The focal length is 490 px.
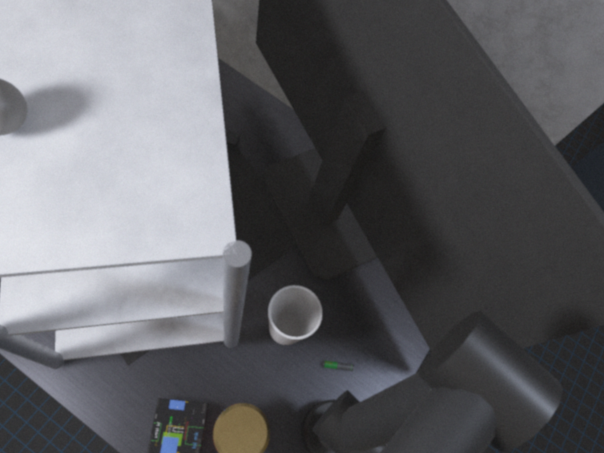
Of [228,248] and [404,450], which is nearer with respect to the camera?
[404,450]

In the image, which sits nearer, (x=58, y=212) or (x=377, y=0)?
(x=58, y=212)

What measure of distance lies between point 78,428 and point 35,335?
2.749 feet

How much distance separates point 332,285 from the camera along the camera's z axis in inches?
30.89

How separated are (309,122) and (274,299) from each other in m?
0.288

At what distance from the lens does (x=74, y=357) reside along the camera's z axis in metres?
0.683

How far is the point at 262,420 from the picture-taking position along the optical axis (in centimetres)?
58.0

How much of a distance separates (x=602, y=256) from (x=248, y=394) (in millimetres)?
500

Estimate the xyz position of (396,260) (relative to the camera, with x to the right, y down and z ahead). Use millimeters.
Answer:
(129, 46, 680)

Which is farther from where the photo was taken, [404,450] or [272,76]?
[272,76]

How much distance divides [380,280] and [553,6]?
19.83 inches

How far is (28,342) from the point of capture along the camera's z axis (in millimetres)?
560

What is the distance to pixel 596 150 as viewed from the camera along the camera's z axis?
185.0 cm

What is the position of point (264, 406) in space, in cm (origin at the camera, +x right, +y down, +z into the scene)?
(-5.3, 25.6, 70.1)

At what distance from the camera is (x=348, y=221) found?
2.684 ft

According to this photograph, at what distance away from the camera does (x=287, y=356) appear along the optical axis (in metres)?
0.732

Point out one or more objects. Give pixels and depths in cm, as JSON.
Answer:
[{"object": "ball", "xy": [0, 107], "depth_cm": 35.6}, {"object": "can", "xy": [241, 433], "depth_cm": 57.1}, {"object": "box", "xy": [176, 435], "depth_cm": 64.6}, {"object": "battery", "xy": [338, 366], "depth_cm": 72.7}]

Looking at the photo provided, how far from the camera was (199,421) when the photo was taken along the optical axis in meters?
0.657
